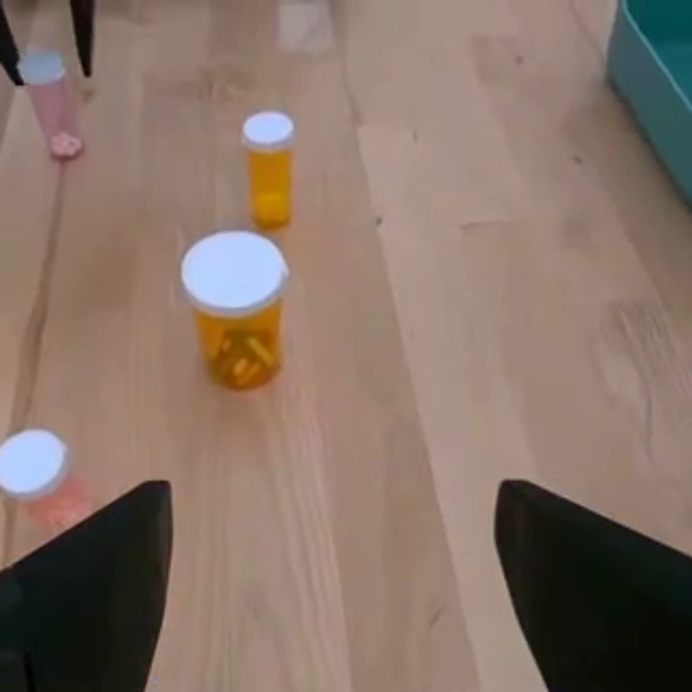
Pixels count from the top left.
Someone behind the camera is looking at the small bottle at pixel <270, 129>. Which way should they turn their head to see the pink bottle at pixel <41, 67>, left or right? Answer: Left
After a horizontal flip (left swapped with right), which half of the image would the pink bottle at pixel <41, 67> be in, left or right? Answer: Right
